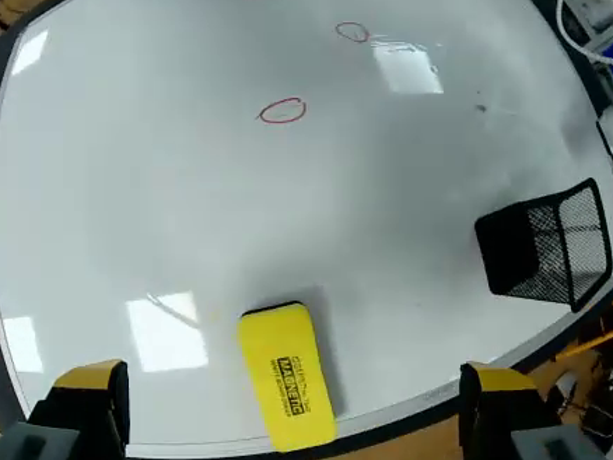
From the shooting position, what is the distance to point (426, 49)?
0.816 feet

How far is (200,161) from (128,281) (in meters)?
0.111

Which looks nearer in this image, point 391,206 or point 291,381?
point 291,381

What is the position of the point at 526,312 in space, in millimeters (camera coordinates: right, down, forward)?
(224, 80, 228)

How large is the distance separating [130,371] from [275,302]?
13.7 cm

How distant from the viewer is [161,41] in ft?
0.731

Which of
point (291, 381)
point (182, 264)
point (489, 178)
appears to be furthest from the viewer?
point (489, 178)

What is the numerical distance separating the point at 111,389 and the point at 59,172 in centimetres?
24.5

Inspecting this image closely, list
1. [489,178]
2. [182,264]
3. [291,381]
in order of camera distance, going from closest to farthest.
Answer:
1. [291,381]
2. [182,264]
3. [489,178]

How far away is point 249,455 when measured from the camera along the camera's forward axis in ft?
0.633

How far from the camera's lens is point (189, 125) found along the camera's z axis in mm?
216

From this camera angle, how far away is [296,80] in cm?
22.9

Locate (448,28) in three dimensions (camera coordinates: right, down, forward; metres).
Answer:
(0.169, -0.238, 0.258)

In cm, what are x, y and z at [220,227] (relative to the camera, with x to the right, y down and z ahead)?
(-6.3, -0.2, 21.0)

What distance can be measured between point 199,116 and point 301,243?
13.3cm

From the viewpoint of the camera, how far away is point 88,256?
0.196 meters

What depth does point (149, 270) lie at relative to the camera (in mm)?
201

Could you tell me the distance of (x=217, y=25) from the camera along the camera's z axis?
23.0 centimetres

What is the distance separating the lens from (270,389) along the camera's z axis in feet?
0.573

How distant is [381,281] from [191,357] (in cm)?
15.7

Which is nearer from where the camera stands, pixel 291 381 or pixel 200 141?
pixel 291 381

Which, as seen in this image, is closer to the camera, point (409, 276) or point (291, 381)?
point (291, 381)

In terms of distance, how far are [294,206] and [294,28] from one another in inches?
7.00
